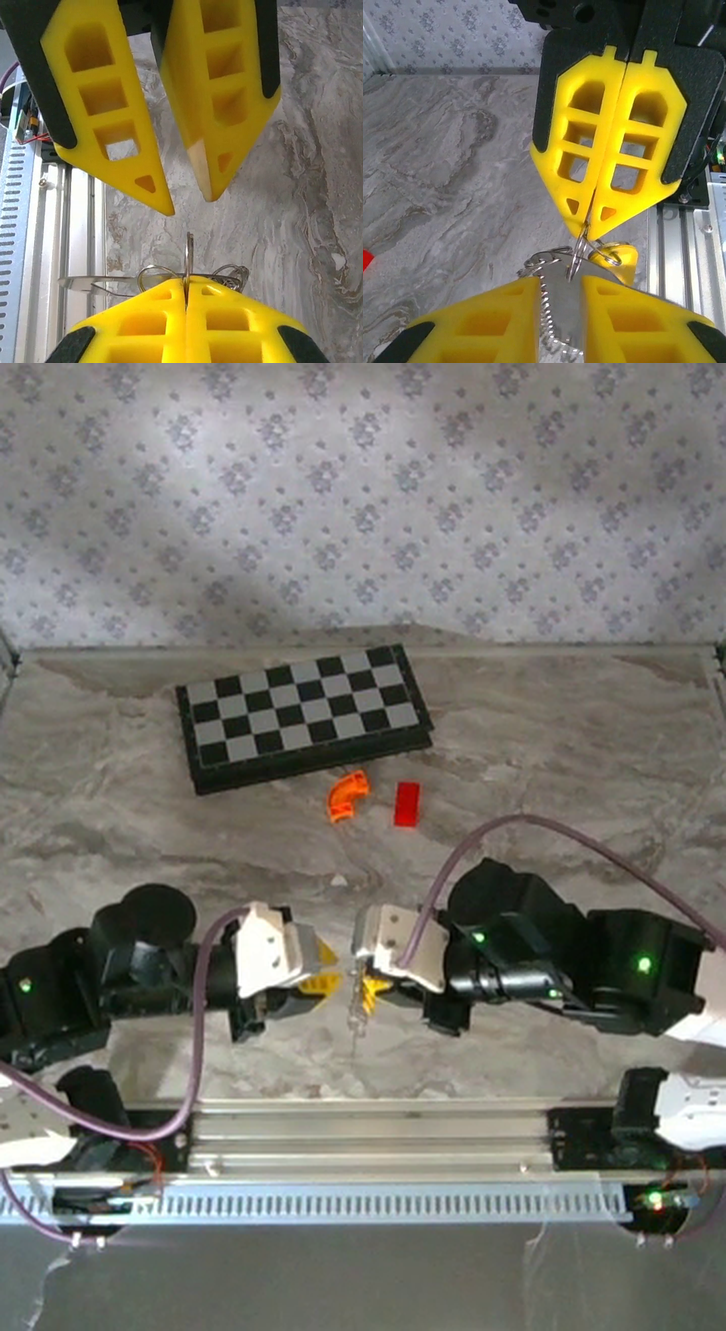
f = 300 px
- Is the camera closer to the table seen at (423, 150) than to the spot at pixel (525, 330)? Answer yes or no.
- No
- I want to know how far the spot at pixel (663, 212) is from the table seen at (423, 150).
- A straight line from the spot at pixel (663, 212) to the table seen at (423, 150) would be 43.8 cm long.
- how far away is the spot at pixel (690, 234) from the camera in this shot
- Measured from the camera, the spot at pixel (690, 234) is 38.1 cm away.
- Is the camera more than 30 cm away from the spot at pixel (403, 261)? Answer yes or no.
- Yes
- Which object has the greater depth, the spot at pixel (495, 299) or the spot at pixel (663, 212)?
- Between the spot at pixel (495, 299) and the spot at pixel (663, 212), the greater distance from the camera belongs to the spot at pixel (663, 212).
